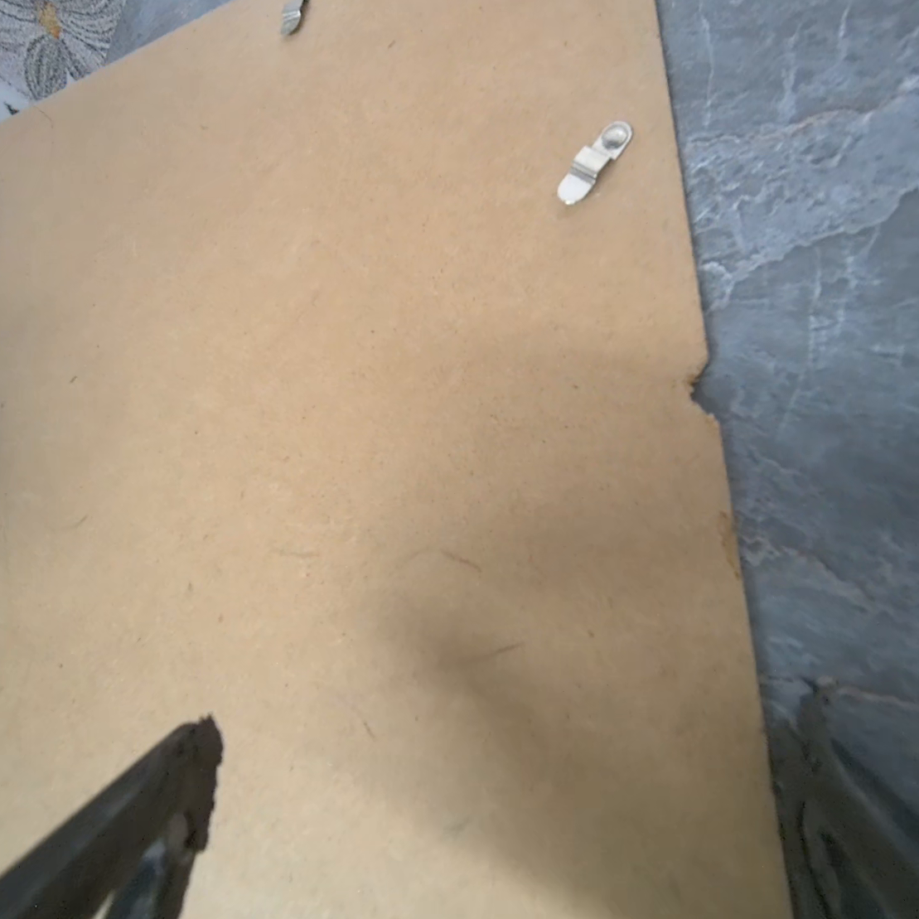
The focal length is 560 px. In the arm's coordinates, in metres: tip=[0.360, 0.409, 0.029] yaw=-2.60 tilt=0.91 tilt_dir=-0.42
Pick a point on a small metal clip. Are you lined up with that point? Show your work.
Small metal clip: at (603, 151)
Where the gripper would land if lowered vertically: (528, 738)
Gap right in the image ≈ 0.021 m
Gap up in the image ≈ 0.110 m
Image right, in the arm's axes = (cos(yaw), sin(yaw)) = (cos(-2.60), sin(-2.60)) = (-0.857, -0.516)
Image up, in the arm's axes = (-sin(yaw), cos(yaw)) = (0.516, -0.857)
Move = gap right · image right + gap up · image up = 0.021 · (-0.857, -0.516) + 0.110 · (0.516, -0.857) = (0.039, -0.105) m
Goal = tip + move = (0.360, 0.409) + (0.039, -0.105) = (0.399, 0.304) m
Length of the move = √(0.039² + (-0.105)²) = 0.112 m
Lined up (within 0.02 m)? 0.112 ≥ 0.02, so no
